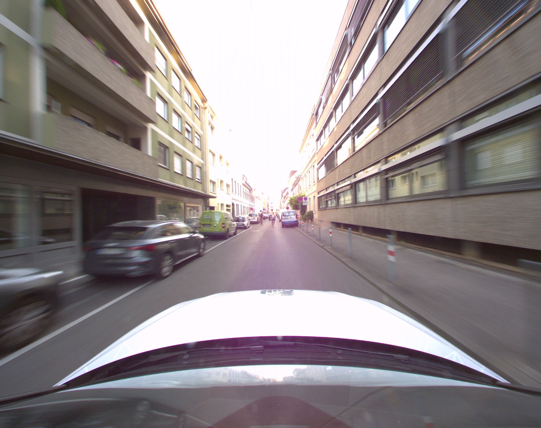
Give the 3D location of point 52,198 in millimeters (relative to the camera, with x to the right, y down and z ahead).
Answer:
(-7883, -518, 7199)

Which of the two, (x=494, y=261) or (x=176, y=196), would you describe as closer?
(x=494, y=261)

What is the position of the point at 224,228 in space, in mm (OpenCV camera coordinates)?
(-3070, 936, 12458)

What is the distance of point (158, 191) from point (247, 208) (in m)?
36.0

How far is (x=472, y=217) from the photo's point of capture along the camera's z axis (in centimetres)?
484

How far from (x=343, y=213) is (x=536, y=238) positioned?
1060 centimetres

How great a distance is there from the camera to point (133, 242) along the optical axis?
454cm

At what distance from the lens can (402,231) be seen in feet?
26.7

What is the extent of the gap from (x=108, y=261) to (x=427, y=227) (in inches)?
339

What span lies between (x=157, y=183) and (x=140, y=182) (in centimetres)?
72

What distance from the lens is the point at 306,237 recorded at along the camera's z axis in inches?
503

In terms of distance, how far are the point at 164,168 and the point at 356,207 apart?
11.8 m

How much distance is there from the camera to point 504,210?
13.6 feet

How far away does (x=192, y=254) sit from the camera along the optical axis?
683cm

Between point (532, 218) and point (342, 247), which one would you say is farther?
point (342, 247)

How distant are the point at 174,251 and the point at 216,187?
17406 millimetres

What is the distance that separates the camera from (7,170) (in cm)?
512

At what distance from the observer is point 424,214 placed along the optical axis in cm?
640

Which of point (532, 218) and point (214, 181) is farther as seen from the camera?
point (214, 181)

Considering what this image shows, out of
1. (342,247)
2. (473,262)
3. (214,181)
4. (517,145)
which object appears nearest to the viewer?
(473,262)

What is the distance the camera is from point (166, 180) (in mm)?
12695

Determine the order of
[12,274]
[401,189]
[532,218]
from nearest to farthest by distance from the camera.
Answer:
[12,274] < [532,218] < [401,189]

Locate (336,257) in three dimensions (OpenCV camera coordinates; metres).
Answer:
(2.10, 1.46, 6.79)
